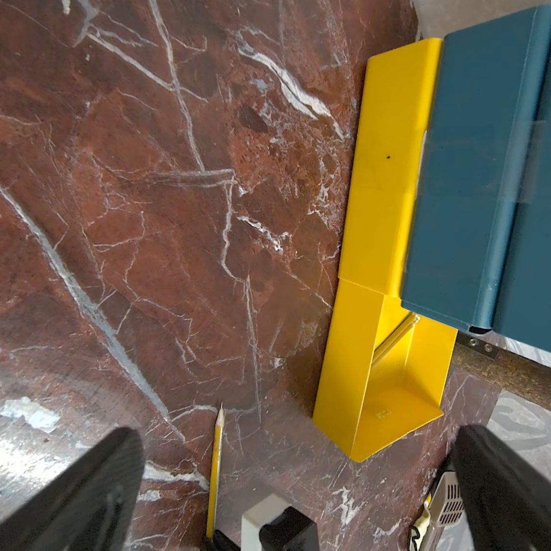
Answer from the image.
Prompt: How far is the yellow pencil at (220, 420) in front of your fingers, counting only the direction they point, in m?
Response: 0.131m

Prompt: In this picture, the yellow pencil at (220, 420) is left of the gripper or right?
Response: left

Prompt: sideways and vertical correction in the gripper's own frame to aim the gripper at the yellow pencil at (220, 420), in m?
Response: left: 0.067m, down: 0.158m

